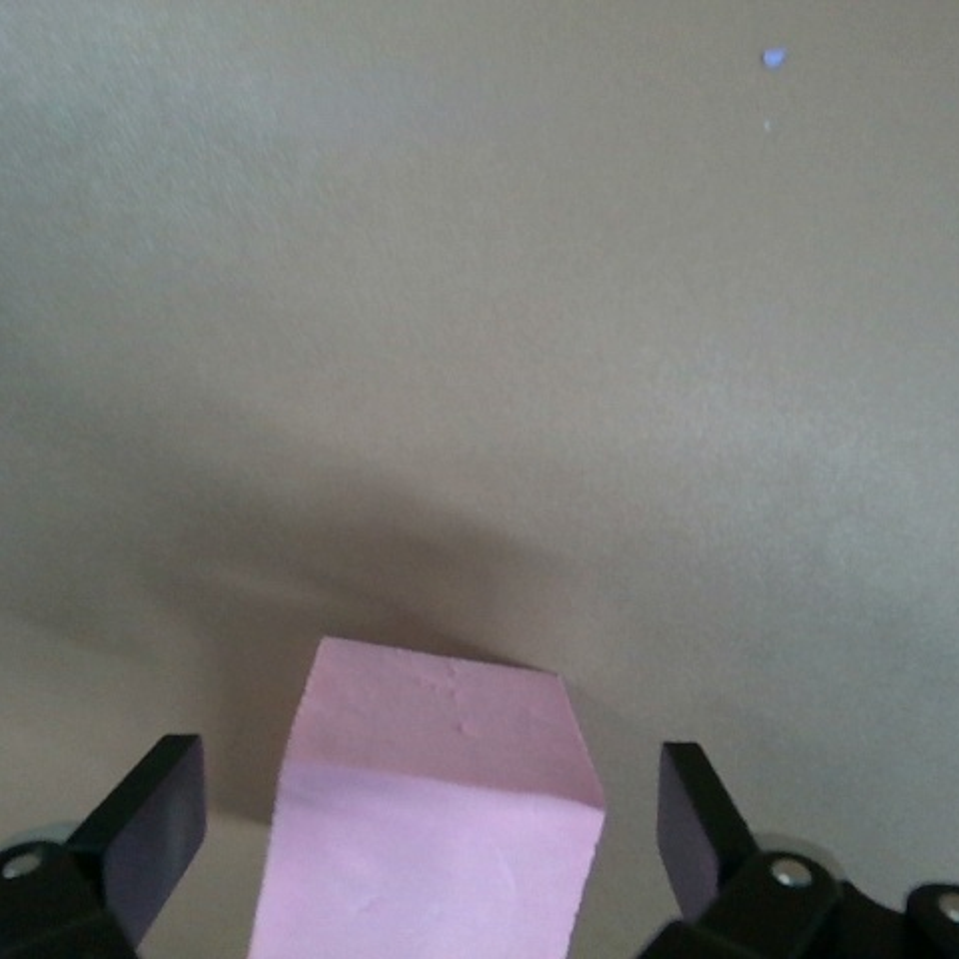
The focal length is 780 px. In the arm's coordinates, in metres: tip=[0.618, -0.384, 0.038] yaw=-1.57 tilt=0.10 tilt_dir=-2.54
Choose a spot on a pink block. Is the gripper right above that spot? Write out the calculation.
Pink block: pixel (438, 824)
Going straight down, the gripper lands at: (433, 780)
Offset right in the image ≈ 0.001 m
Offset up in the image ≈ 0.000 m
Image right, in the arm's axes = (cos(yaw), sin(yaw)) = (cos(-1.57), sin(-1.57)) = (0.001, -1.000)
Image up, in the arm's axes = (-sin(yaw), cos(yaw)) = (1.000, 0.001)
Move = offset right × image right + offset up × image up = 0.001 × (0.001, -1.000) + 0.000 × (1.000, 0.001) = (0.000, -0.001) m
New position = tip + move = (0.618, -0.384) + (0.000, -0.001) = (0.618, -0.385) m
Distance to move = √(0.000² + (-0.001)²) = 0.001 m
Lined up (within 0.02 m)? 0.001 < 0.02, so yes
